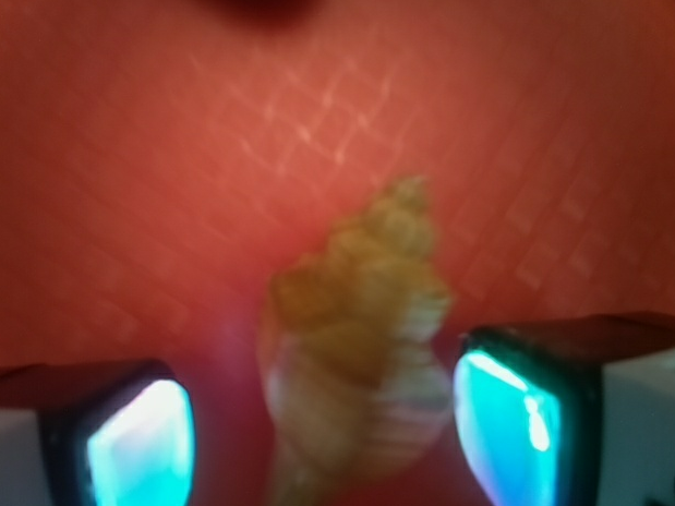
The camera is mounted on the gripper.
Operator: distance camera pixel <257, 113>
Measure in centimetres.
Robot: It's roughly 7 centimetres from the lens.
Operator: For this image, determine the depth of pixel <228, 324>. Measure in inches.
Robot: Maybe 3 inches.
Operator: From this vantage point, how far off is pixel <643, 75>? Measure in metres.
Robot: Depth: 0.08 metres.
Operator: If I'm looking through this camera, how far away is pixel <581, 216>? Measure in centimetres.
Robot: That's 8 centimetres.
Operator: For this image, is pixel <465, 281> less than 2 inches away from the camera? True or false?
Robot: False
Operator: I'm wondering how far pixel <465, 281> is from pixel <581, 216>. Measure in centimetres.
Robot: About 3 centimetres apart.
